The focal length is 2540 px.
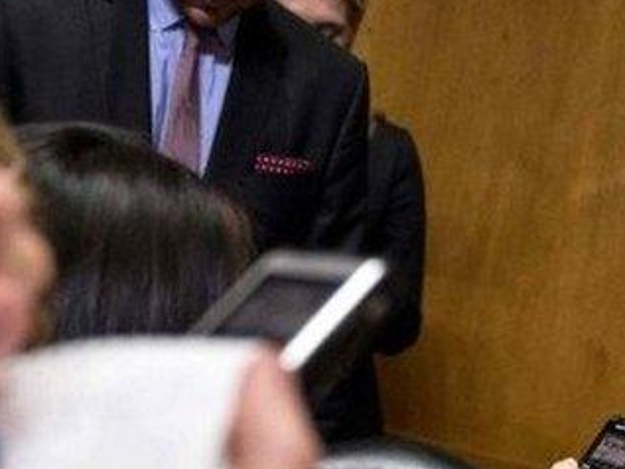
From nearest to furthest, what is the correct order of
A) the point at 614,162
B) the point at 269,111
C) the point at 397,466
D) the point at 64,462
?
1. the point at 64,462
2. the point at 397,466
3. the point at 269,111
4. the point at 614,162

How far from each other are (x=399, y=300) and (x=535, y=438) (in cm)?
37

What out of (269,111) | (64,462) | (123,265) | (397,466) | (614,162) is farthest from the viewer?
(614,162)

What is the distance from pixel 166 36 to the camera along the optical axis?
9.20ft

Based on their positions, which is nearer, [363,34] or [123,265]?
[123,265]

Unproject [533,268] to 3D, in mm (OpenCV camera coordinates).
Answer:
(332, 52, 3809)

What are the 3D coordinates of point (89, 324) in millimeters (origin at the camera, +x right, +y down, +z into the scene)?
(-96, 39, 1100)

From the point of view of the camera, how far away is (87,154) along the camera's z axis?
1.19 meters

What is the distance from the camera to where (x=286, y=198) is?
2848 millimetres

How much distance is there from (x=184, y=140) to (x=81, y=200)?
1.63 m

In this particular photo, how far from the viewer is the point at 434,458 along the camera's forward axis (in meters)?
2.09

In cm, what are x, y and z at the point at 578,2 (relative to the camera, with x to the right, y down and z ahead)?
(40, -34, 378)

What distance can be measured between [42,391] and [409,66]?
337cm

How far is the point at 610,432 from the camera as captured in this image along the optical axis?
2069 mm

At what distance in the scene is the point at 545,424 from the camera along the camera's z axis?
380 cm

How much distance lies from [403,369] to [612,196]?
1.46 feet

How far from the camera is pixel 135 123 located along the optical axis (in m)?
2.75

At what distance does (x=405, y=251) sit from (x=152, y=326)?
2.59 meters

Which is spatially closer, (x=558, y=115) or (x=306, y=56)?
(x=306, y=56)

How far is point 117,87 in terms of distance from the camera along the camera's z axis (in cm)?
273

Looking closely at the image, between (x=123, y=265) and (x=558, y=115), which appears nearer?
(x=123, y=265)

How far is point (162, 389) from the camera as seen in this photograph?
0.58 metres

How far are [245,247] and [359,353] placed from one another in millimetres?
468
